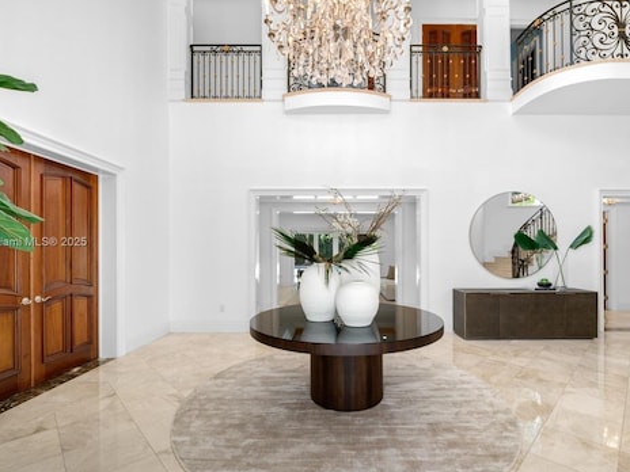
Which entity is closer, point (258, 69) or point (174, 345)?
point (174, 345)

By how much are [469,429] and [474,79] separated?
5600 millimetres

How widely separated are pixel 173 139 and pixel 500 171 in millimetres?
4911

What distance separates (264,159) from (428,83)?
3.62 m

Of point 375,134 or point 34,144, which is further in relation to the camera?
point 375,134

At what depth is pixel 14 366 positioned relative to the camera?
3841 mm

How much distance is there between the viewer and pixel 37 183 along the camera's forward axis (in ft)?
13.5

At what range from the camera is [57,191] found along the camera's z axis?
4458 millimetres

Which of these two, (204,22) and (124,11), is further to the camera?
(204,22)

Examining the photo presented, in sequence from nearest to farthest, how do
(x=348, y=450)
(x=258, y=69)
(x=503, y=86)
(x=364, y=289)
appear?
(x=348, y=450), (x=364, y=289), (x=503, y=86), (x=258, y=69)

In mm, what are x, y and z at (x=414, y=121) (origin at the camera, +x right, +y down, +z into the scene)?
(1508, -1717, 6340)

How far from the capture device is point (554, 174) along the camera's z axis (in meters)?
6.19

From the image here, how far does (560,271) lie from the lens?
617 centimetres

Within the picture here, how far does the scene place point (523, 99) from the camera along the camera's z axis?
5.86m

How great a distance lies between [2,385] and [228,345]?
7.88 ft

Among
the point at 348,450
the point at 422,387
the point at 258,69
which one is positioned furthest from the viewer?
the point at 258,69

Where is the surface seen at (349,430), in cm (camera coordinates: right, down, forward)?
(24, 132, 286)

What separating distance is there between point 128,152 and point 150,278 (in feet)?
5.46

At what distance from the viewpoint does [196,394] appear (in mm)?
3727

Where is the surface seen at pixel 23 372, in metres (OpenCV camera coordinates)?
(-2.54, 1.20, 3.95)

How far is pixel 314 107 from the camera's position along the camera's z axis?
6.23m

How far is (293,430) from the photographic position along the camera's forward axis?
9.50ft

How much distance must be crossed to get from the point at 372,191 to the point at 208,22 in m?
4.78
